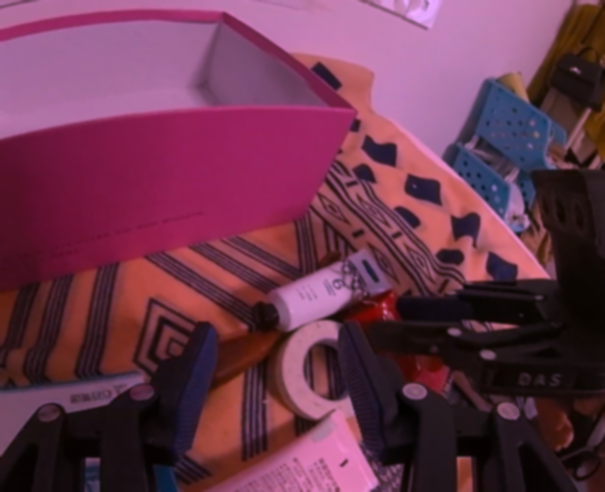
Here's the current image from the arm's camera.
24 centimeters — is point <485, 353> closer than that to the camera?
yes
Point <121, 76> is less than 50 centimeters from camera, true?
yes
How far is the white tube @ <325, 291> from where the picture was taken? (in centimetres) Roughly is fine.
19
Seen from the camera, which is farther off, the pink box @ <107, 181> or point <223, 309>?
point <223, 309>
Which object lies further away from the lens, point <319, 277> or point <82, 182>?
point <319, 277>
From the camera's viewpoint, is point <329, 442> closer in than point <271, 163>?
yes
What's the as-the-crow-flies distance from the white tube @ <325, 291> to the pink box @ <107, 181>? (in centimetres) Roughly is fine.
13
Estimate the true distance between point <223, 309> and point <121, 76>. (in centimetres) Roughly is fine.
29
